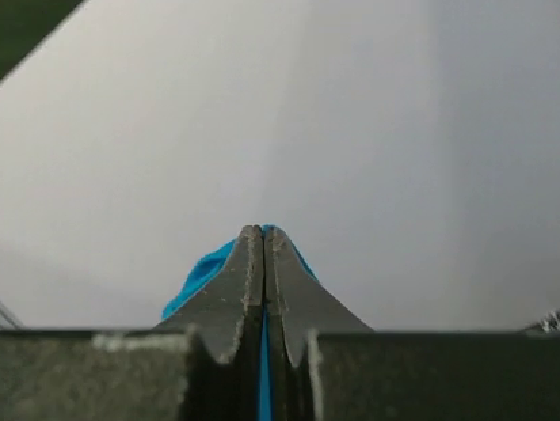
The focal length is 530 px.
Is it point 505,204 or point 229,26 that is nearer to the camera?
point 229,26

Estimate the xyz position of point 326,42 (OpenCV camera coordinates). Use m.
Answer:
(0.072, -0.261, 0.811)

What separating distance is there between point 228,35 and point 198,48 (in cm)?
5.3

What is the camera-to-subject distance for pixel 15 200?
0.996 m

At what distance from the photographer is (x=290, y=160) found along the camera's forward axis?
0.902 m

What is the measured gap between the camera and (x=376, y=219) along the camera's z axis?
36.74 inches

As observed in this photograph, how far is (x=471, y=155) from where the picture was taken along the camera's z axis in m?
0.865

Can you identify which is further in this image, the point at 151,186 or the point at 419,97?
the point at 151,186

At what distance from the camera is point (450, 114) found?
0.840 metres

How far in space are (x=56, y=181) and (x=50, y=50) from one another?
239 millimetres

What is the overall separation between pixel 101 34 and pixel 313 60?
35.0 centimetres

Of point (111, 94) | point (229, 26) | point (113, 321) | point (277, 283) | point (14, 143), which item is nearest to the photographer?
point (277, 283)

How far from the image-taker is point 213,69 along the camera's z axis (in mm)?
848

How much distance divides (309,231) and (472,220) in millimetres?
279

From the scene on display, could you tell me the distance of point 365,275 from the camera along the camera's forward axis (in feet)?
3.227

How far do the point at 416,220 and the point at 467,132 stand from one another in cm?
17.3

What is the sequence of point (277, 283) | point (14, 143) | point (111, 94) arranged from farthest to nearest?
point (14, 143)
point (111, 94)
point (277, 283)

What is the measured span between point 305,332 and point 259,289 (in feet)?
0.073

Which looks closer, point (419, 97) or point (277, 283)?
point (277, 283)

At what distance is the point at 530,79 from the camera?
80.3cm

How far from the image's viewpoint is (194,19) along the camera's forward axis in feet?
2.679

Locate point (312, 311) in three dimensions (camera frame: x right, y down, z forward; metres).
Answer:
(0.005, 0.017, 0.089)

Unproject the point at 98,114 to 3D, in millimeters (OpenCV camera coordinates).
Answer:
(-315, -166, 903)
